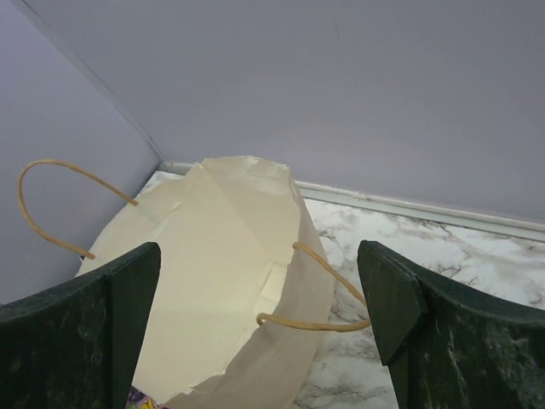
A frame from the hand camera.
### Do you have the bag in sight? Format: JSON
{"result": true}

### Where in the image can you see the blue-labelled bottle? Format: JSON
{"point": null}

